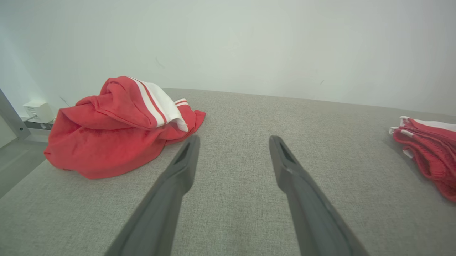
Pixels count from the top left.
A gripper closing on the crumpled garment at pixel (114, 131) needs an opening of about 99 millimeters.
From the lens, the crumpled garment at pixel (114, 131) is about 198 millimeters away.
The distance from the camera to the small white box at pixel (37, 110) is 734 millimeters.
